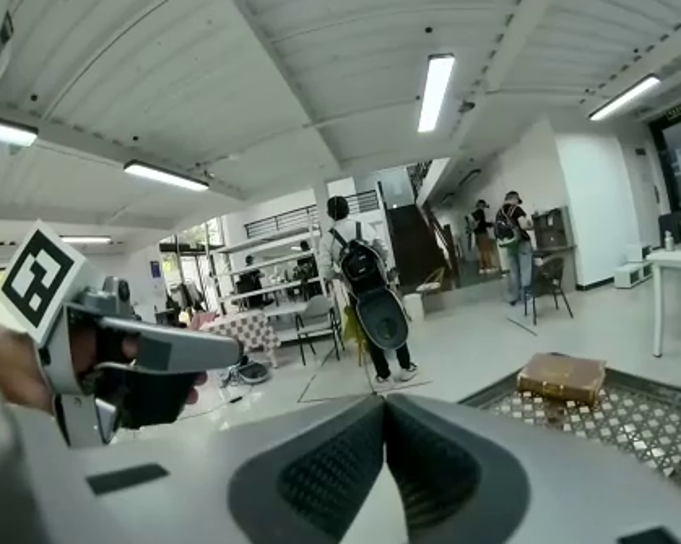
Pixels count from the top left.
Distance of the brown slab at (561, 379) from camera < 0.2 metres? no
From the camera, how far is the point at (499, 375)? Somewhere near 1.57 metres.
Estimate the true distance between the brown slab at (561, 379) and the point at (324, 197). I get 4.07 metres.
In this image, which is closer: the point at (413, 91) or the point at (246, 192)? The point at (413, 91), it seems.
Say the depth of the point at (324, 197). Looks like 4.11 metres.
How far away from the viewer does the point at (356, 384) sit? 2.16 metres from the camera.
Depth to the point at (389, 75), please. It's 2.03 metres away.
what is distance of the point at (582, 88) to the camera About 1.83 metres from the camera.
